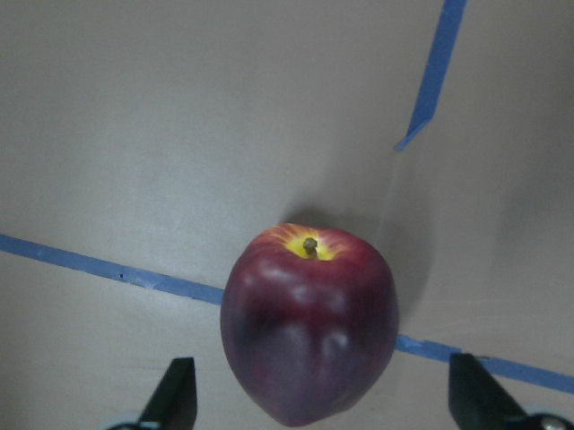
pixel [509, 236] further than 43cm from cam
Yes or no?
no
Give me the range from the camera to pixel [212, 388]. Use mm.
245mm
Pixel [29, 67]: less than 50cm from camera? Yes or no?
yes
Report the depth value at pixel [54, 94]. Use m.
0.218m
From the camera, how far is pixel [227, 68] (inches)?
8.1in
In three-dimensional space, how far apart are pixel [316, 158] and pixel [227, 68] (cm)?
6.2cm
